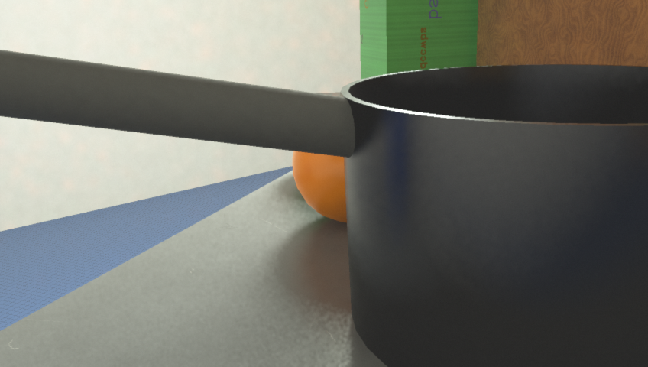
- Need depth of the surface at (172, 99) from the camera. I need it in cm.
= 21.7
- Say the depth of the surface at (500, 37). I need it in cm.
= 49.2
- Which is the closer of the two, the surface at (66, 92) or the surface at (210, 66)?
= surface at (66, 92)
- Tell me the distance from the viewpoint to the surface at (97, 58). I need it in cm.
= 316.7
- dist the surface at (484, 177) to the surface at (97, 58)? I need it in cm.
= 325.4
- So is the surface at (484, 177) further from the camera than 8.8cm, would you say?
= yes
- What's the depth to the surface at (512, 195)? I need it in cm.
= 18.4
- how far is it the surface at (172, 99) to the surface at (66, 92)
I need it in cm.
= 3.4
